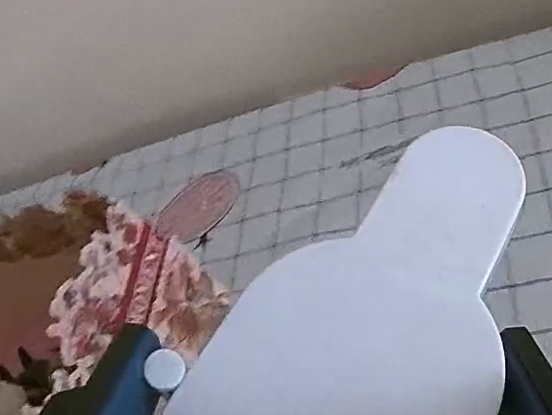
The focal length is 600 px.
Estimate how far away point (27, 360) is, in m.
0.39
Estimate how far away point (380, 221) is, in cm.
11.9
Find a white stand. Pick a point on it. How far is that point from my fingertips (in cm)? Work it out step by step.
Where the fingertips would meet: pixel (322, 339), depth ≈ 12.9 cm
White stand: pixel (358, 360), depth ≈ 10.1 cm
Ahead = object depth - fingertip depth = 10.1 - 12.9 = -2.8 cm
Right of the fingertips ≈ 0.6 cm
Down from the fingertips ≈ -0.4 cm
Straight-line distance = √(ahead² + right² + down²) = √((-2.8)² + 0.6² + (-0.4)²) = 2.9 cm
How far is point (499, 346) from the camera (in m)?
0.10
